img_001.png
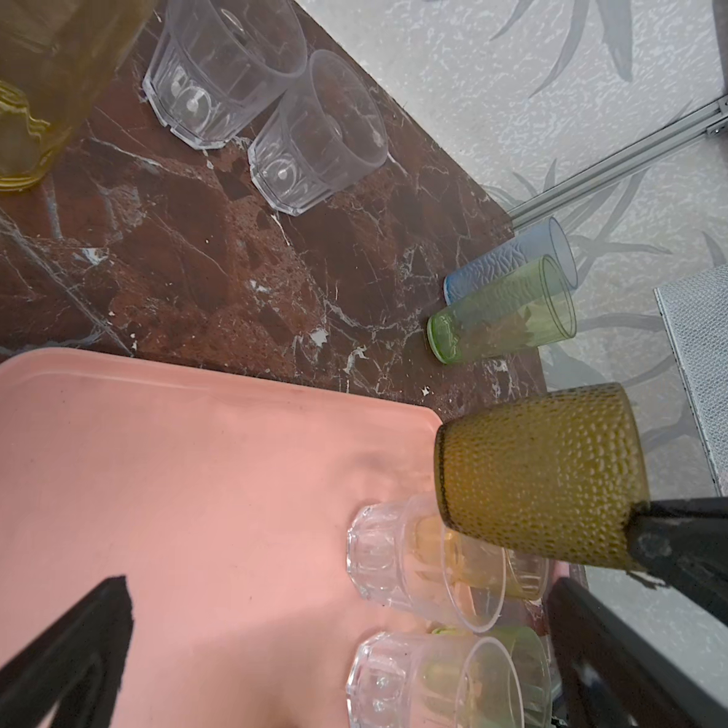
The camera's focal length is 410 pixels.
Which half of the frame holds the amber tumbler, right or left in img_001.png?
right
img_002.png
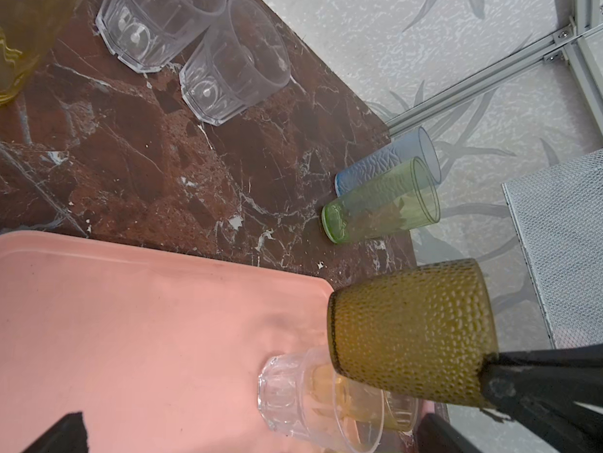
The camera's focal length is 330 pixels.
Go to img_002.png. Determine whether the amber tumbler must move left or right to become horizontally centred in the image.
left
